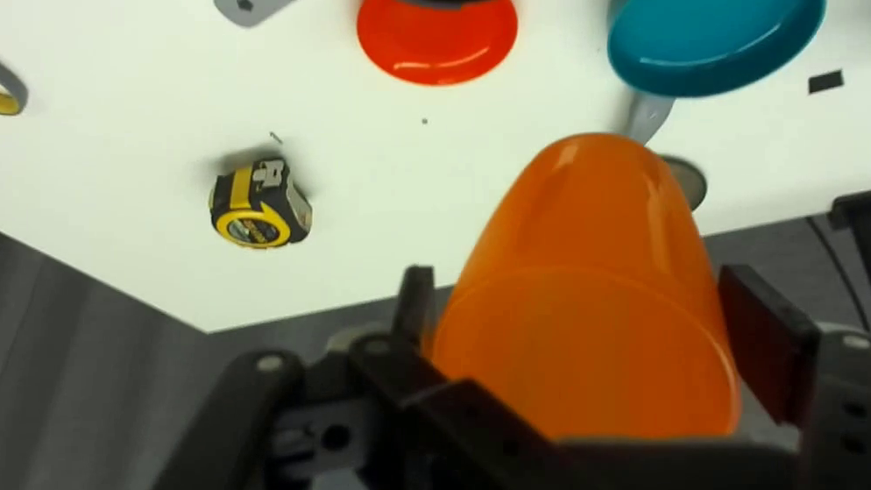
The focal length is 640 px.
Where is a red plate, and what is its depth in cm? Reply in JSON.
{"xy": [435, 40], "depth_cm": 40.1}
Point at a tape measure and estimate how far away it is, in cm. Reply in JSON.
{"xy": [262, 203], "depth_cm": 49.3}
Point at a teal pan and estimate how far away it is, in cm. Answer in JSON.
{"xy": [714, 17], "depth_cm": 38.3}
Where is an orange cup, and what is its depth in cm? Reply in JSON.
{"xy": [587, 202], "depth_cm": 15.9}
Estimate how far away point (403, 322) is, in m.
0.130
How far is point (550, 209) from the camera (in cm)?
16.1
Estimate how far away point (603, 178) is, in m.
0.168
